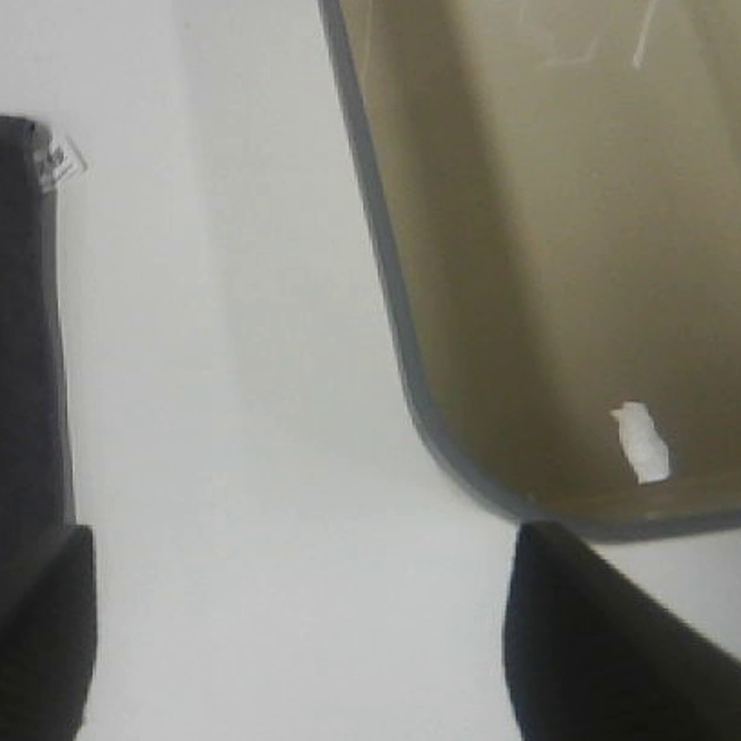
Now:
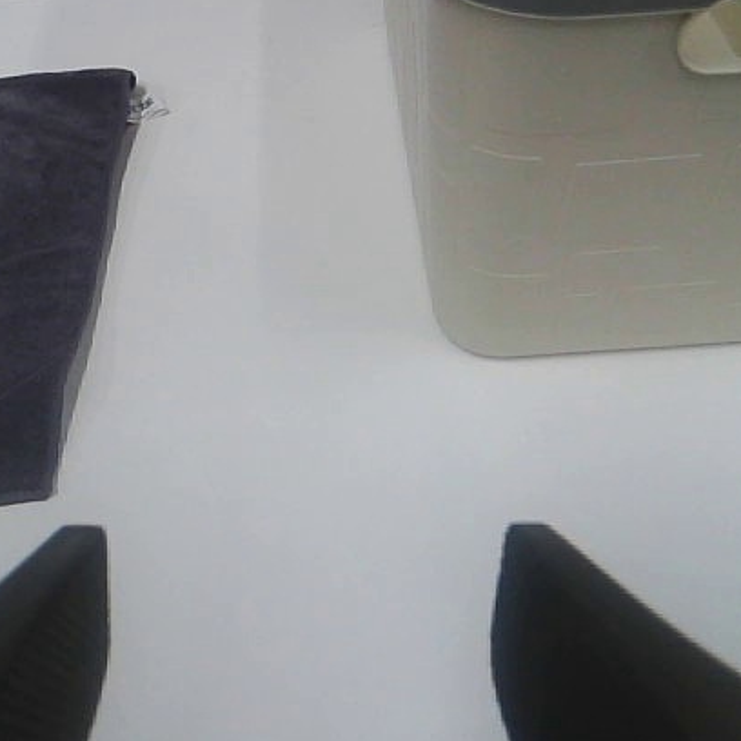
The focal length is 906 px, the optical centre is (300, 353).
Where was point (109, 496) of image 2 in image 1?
out of view
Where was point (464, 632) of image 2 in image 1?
out of view
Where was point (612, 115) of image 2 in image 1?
hidden
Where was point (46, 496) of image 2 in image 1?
out of view
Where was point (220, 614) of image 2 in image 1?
out of view
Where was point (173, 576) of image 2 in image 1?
out of view
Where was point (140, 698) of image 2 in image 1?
out of view
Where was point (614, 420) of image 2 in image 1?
hidden
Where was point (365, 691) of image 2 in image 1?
out of view
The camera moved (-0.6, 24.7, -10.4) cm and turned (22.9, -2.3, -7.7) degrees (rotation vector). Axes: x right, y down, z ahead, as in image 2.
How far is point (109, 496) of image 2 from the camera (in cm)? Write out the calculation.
In image 1: out of view, so can't triangulate
Depth ≈ 35.8 cm
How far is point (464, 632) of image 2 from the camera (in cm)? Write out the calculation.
In image 1: out of view, so can't triangulate
Depth ≈ 31.5 cm
